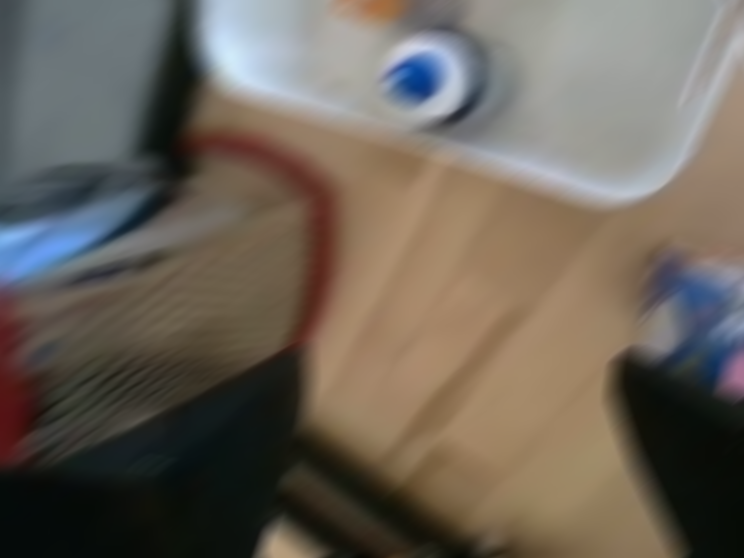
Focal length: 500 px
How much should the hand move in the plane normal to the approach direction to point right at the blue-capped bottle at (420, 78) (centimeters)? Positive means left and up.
(0.8, 6.3)

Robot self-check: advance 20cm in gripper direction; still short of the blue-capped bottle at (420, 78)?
No.

